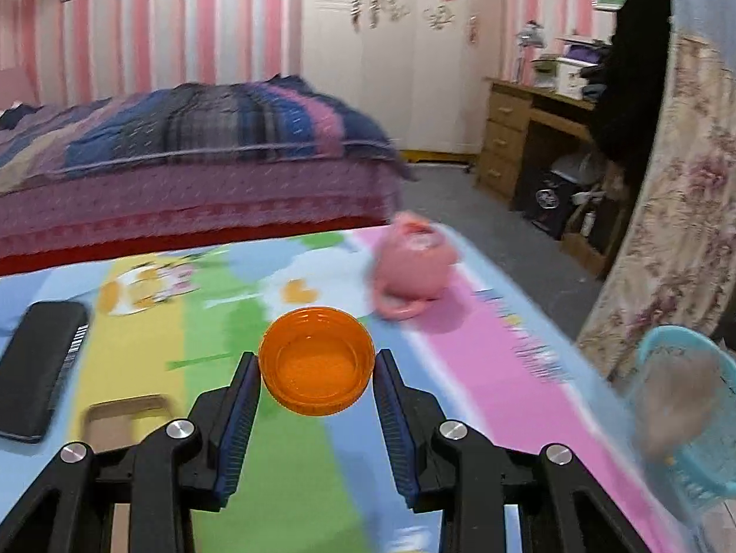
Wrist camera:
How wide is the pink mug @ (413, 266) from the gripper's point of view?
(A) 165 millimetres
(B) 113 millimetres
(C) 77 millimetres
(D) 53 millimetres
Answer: (C)
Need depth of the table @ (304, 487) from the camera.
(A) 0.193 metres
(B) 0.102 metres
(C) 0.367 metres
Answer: (A)
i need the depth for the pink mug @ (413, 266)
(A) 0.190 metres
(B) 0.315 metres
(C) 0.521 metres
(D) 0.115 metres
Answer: (B)
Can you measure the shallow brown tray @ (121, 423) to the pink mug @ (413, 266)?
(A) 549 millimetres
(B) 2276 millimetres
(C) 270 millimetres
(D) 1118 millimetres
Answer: (C)
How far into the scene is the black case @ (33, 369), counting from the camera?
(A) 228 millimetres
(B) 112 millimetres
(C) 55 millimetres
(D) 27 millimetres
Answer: (A)
